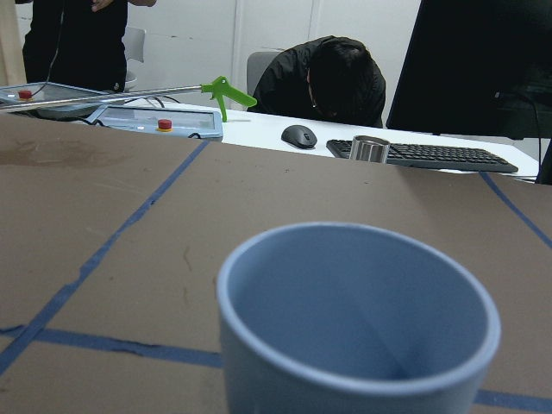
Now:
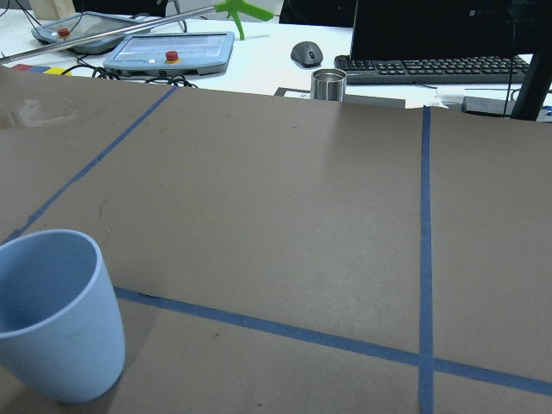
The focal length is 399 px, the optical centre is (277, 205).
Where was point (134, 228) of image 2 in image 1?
hidden
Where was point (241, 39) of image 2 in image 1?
[224, 121]
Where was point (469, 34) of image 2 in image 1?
[493, 113]
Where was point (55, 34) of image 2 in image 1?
[13, 95]
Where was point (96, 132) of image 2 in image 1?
[131, 175]
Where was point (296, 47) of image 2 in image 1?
[287, 130]
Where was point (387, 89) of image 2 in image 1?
hidden
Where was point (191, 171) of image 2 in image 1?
[280, 218]
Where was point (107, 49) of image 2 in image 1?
[78, 116]
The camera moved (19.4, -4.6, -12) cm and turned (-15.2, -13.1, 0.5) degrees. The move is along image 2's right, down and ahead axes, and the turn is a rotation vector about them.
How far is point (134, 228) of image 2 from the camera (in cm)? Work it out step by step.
Match in image 1: hidden, so can't triangulate
Depth by eye ≈ 41.1 cm
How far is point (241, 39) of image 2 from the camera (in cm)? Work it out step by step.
Match in image 1: (224, 121)
Lens distortion: small
Without the rotation = (224, 121) rotated by (15.2, 13.1, -0.5) degrees = (314, 1)
Parallax in x = 314 − 241 = 73 px
Pixels from centre = 314 − 277 = 37 px
Depth = (focal length × move right − pixels from centre × move ahead) / parallax = (399 × 19.4 − 37 × (-12)) / 73 = (7740.6 − (-444)) / 73 = 8184.6 / 73 = 112.1 cm
